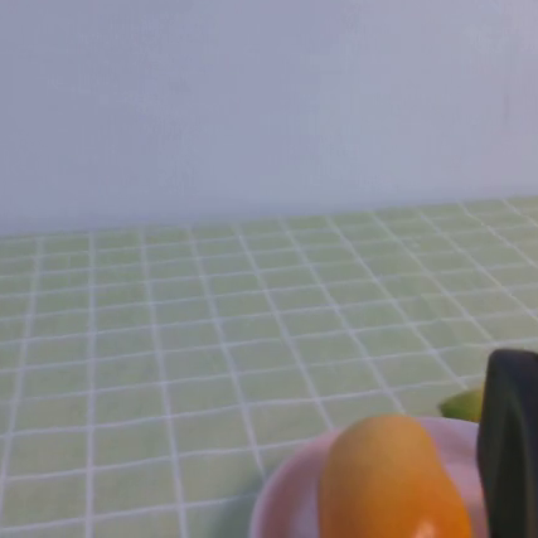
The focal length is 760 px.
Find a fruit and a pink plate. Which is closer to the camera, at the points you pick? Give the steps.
Fruit: pixel (387, 486), depth ≈ 32.3 cm
Pink plate: pixel (282, 513), depth ≈ 38.5 cm
Depths: 32.3 < 38.5
Closer to the camera: fruit
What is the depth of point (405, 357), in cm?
52.6
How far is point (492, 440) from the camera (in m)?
0.108
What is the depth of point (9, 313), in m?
0.612
